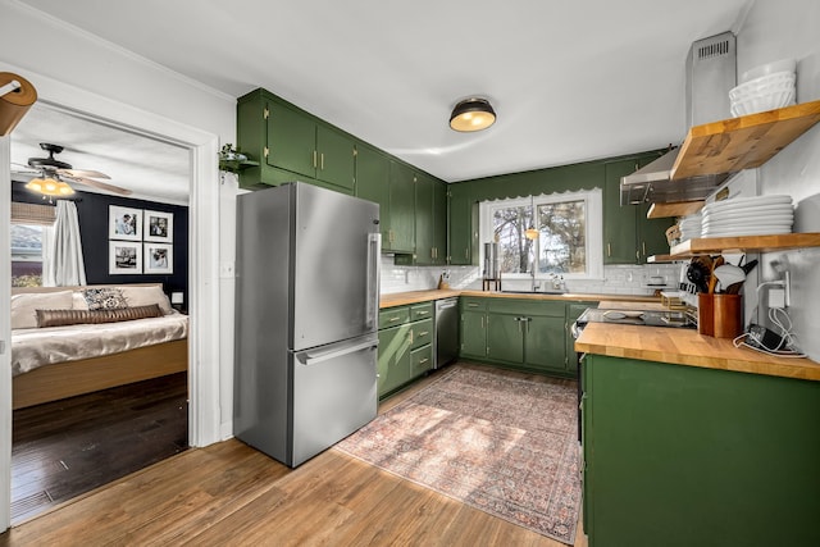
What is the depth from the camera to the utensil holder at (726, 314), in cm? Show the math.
Edges: (726, 293), (726, 339)
Physical size across the line of sight ≈ 19.6 cm
Size in pixels = 339 - 293 = 46 px
Focal length ≈ 340 px
Distance = focal length * physical size / size in pixels = 340 * 19.6 / 46 = 144.9 cm
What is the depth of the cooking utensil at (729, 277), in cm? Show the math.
Edges: (713, 274), (746, 274)
Physical size across the line of sight ≈ 13.8 cm
Size in pixels = 746 - 713 = 33 px
Distance = focal length * physical size / size in pixels = 340 * 13.8 / 33 = 142.2 cm
